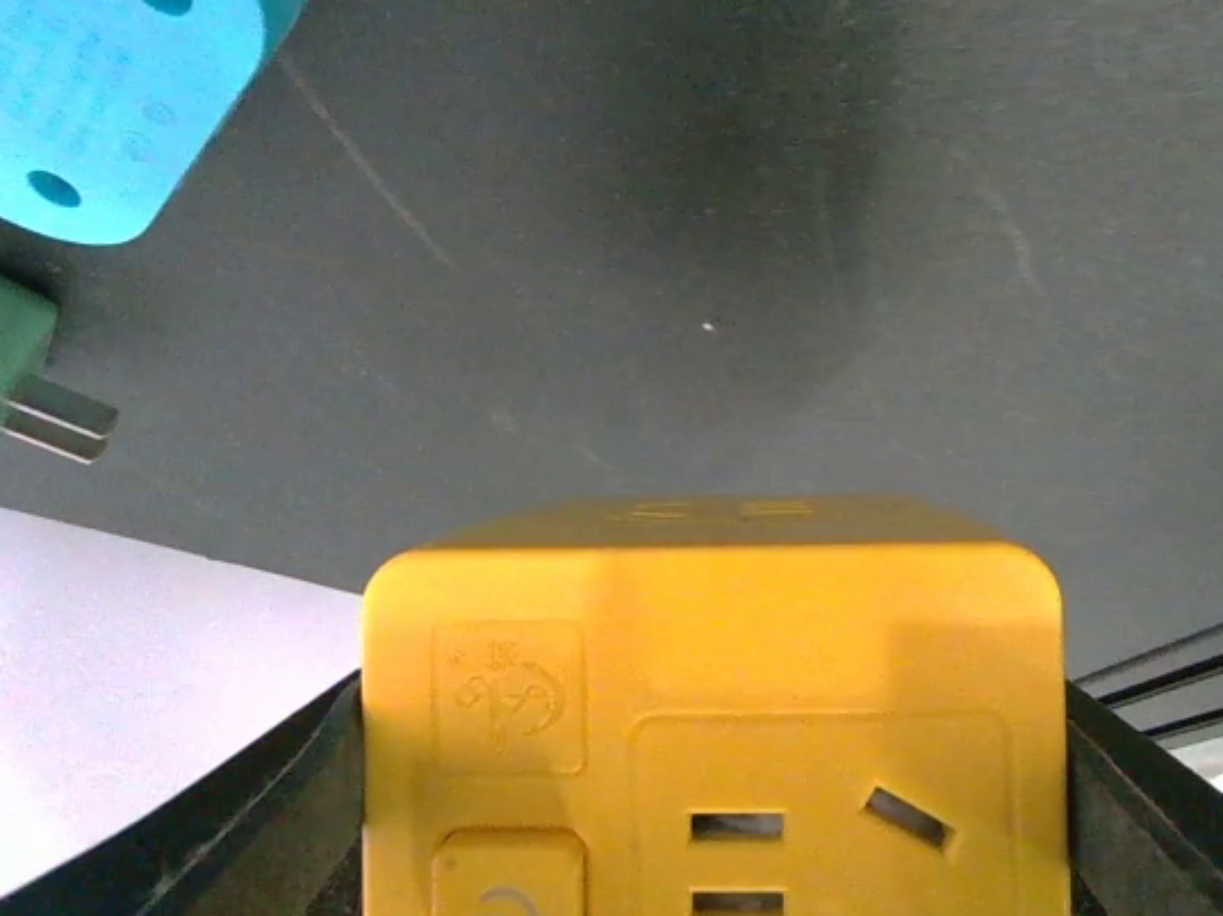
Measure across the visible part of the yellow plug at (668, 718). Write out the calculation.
Physical size ≈ 5.8 cm
Edges: (363, 718), (1064, 718)
Size in the image = 1064 − 363 = 701 px
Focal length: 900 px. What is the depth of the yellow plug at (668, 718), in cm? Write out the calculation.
Distance = focal length × physical size ÷ size in the image = 900 × 5.8 ÷ 701 = 7.4 cm
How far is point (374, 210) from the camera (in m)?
0.129
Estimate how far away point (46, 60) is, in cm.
9.2
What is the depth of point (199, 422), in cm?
18.9
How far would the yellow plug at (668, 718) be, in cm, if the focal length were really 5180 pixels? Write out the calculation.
Distance = focal length × physical size ÷ size in the image = 5180 × 5.8 ÷ 701 = 42.9 cm
